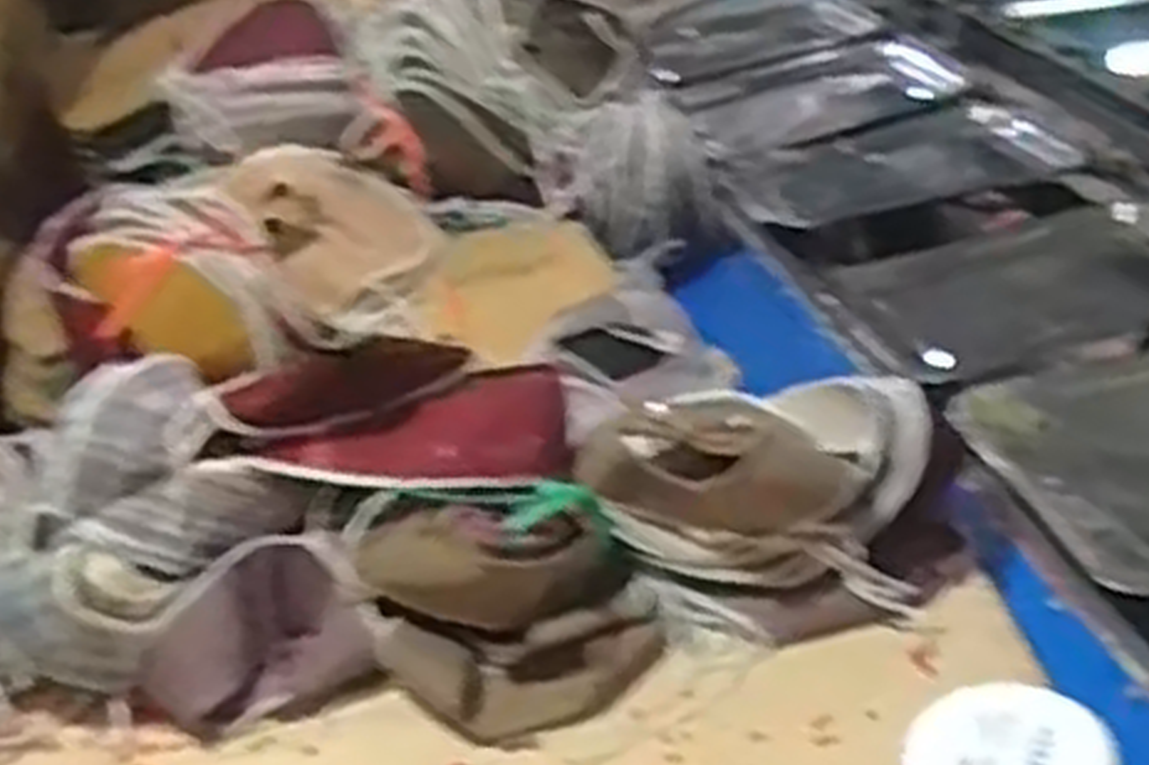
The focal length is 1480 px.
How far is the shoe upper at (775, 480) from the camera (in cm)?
97.9
